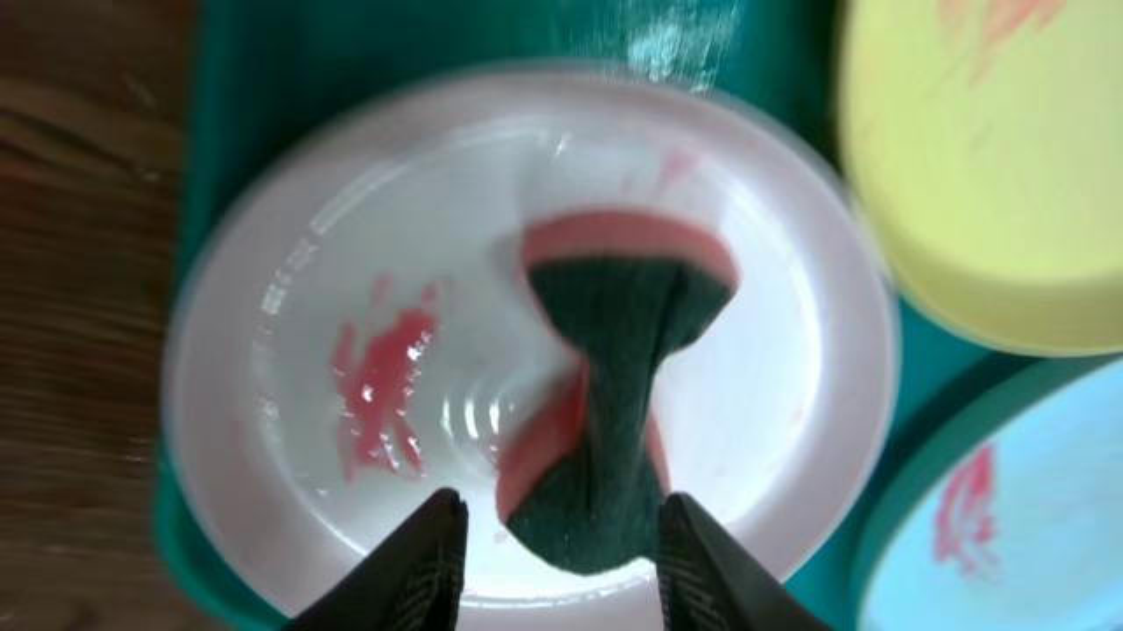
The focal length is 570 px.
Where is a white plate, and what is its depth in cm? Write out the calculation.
Location: (351, 228)
Edge pixels: (167, 347), (897, 347)
Span in pixels = 897 - 167 = 730 px
Real span ≈ 18.0 cm
Distance = focal length * real span / span in pixels = 570 * 18.0 / 730 = 14.1 cm
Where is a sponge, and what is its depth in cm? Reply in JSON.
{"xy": [604, 404], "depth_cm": 13.3}
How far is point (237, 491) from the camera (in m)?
0.152
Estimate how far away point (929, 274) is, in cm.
15.4
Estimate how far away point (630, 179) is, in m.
0.140
